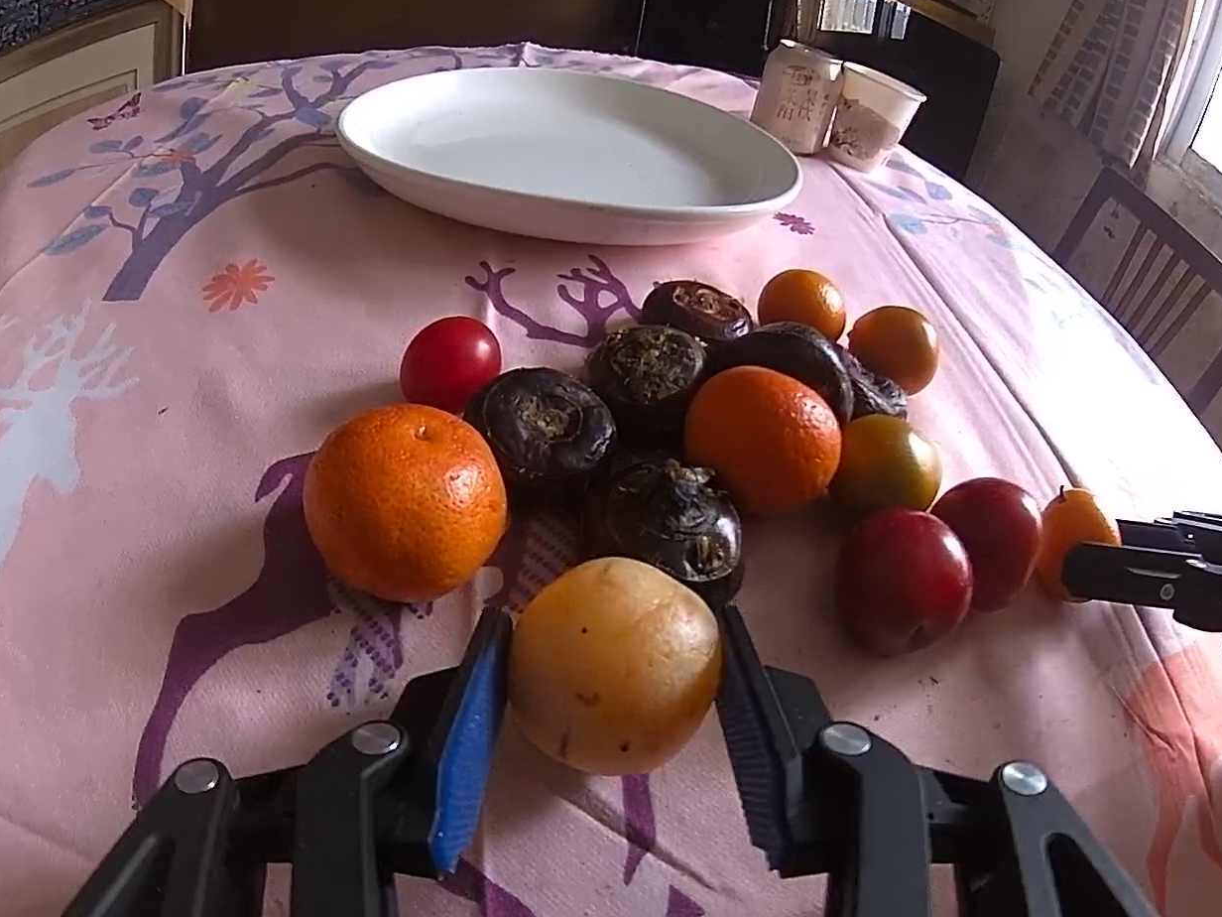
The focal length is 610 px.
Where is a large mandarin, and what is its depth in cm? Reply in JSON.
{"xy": [406, 502], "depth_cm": 11.8}
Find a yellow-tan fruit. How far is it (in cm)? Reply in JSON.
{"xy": [617, 666], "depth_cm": 10.0}
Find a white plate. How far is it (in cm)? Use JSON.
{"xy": [567, 155], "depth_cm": 32.7}
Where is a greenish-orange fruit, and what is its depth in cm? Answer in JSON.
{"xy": [887, 467], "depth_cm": 16.1}
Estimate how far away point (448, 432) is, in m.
0.132
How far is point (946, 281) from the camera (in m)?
0.322
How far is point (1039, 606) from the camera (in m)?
0.171
